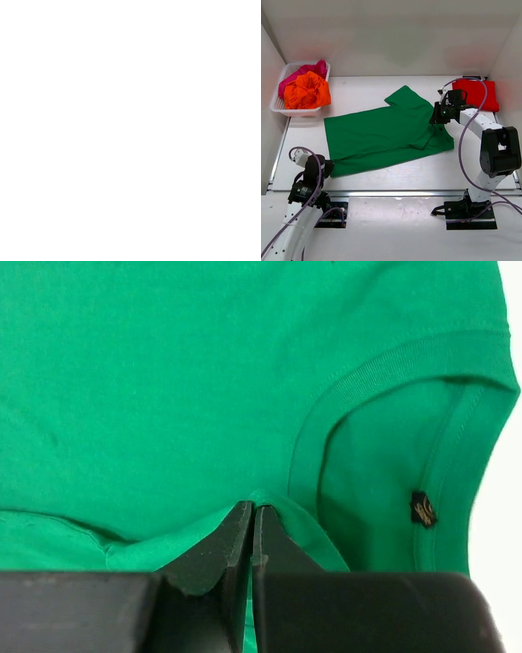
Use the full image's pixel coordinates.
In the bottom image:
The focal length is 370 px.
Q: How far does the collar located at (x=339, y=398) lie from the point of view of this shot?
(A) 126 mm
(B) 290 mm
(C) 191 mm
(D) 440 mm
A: (C)
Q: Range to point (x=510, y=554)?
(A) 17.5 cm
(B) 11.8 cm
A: (A)
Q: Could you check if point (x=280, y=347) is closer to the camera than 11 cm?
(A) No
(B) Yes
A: (A)
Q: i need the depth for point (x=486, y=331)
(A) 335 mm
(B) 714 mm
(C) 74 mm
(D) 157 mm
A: (D)
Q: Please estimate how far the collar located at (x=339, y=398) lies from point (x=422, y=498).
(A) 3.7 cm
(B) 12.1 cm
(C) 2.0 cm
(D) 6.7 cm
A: (D)
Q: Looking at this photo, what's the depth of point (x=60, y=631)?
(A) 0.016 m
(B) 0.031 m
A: (B)
